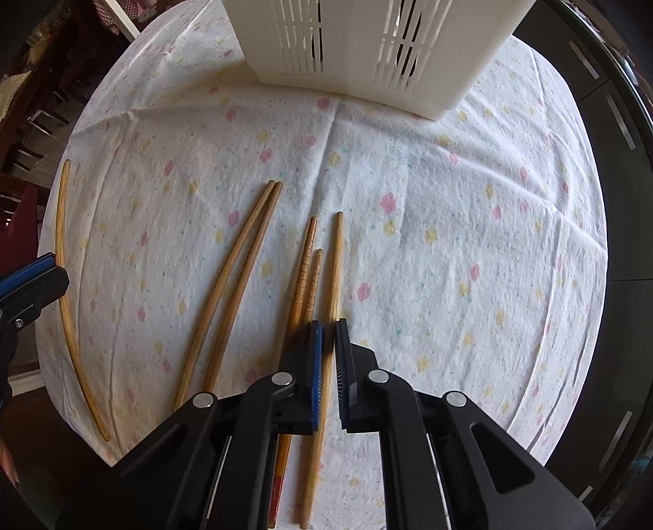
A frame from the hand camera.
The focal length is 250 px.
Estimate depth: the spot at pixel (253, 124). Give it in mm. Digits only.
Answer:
135
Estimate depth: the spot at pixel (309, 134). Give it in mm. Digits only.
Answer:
133
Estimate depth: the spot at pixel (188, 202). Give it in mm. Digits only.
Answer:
134
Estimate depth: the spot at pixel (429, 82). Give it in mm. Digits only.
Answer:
98
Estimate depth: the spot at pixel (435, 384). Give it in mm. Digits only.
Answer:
127
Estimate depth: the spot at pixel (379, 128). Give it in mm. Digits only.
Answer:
132
